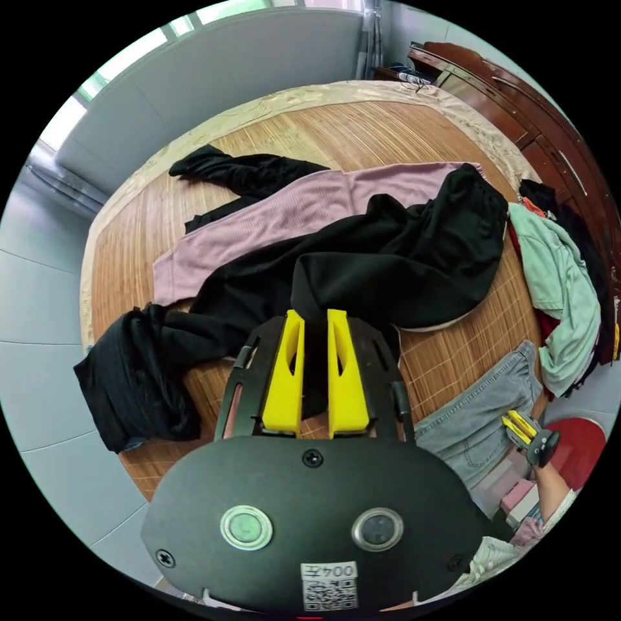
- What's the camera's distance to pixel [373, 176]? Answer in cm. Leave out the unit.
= 36.3
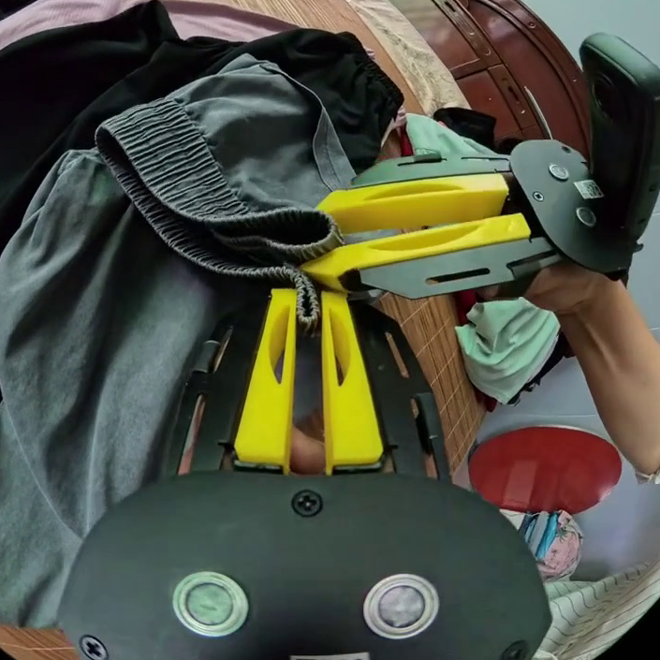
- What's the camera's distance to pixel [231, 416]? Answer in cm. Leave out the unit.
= 7.0
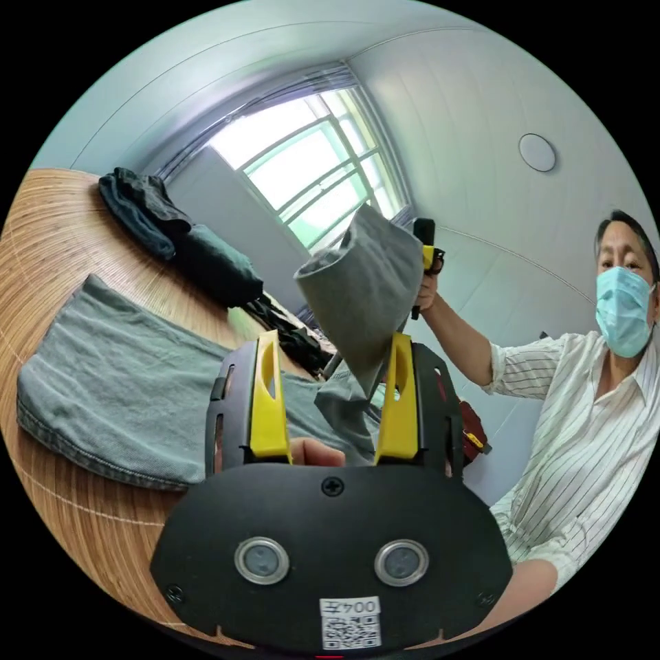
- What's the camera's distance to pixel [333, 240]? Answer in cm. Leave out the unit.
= 280.3
